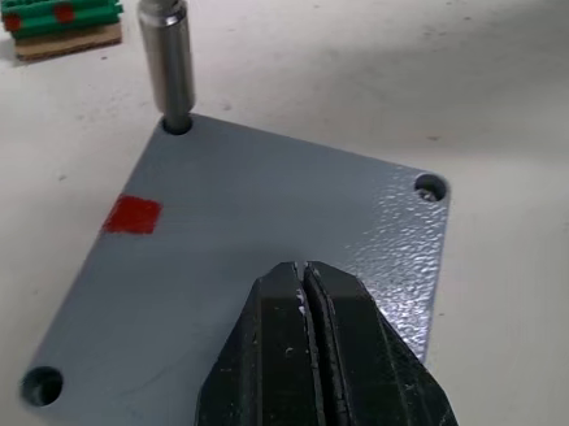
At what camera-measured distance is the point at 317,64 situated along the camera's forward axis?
0.728 ft

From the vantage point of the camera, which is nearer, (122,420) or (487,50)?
(122,420)

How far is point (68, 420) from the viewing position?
0.285 ft

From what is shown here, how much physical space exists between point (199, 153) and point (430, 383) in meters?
0.076

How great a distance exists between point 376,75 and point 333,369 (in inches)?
6.96

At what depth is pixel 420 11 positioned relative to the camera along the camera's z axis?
246 mm

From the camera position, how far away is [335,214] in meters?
0.115

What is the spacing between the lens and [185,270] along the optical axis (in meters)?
0.104

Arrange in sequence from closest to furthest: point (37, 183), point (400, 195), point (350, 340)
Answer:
point (350, 340)
point (400, 195)
point (37, 183)

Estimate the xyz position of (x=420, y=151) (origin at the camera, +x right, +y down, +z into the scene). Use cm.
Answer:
(5.2, -2.4, 20.1)

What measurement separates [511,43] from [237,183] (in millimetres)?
179

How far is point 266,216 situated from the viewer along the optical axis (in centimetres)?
11.3

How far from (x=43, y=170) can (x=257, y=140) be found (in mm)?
101

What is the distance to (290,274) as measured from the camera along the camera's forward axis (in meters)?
0.093

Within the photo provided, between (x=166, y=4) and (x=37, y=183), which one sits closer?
(x=166, y=4)

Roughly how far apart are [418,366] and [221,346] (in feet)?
0.135

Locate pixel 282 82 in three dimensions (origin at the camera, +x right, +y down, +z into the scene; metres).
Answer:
(-0.001, -0.054, 0.215)

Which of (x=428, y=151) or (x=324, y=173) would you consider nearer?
(x=324, y=173)

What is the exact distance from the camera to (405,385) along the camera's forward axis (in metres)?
0.066

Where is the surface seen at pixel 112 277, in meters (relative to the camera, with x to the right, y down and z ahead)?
(-0.035, 0.013, 0.103)

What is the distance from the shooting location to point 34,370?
9.1cm

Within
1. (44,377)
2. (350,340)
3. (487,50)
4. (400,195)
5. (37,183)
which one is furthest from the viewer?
(487,50)

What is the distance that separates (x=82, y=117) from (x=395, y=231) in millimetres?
140
